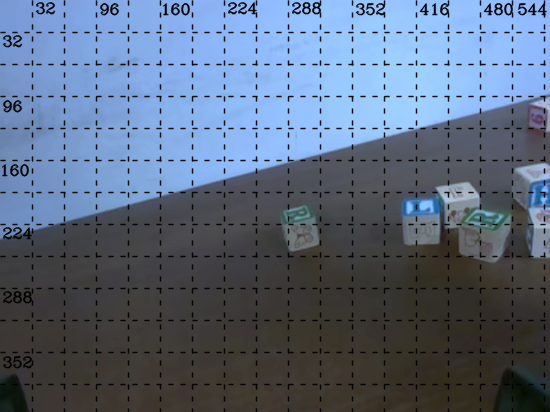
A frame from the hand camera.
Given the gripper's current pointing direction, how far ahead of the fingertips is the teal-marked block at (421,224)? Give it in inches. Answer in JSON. {"estimate_in": 11.8}
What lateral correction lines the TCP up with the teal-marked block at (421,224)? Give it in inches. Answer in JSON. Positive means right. {"right_in": 5.3}
